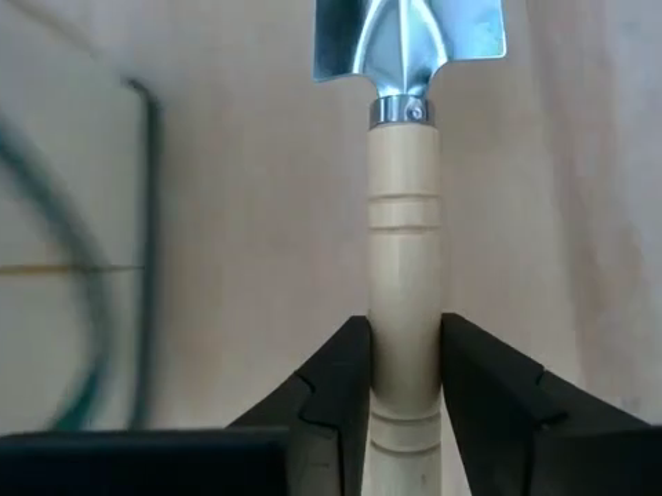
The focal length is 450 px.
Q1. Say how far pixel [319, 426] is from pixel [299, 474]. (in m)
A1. approx 0.019 m

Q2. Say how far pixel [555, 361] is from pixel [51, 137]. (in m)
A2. approx 0.252 m

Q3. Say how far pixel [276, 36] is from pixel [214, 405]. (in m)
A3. approx 0.158 m

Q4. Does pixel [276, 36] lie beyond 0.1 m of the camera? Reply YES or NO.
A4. YES

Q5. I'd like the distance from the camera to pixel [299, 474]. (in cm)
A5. About 3.9 cm.

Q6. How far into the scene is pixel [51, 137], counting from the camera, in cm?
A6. 23.3 cm from the camera.

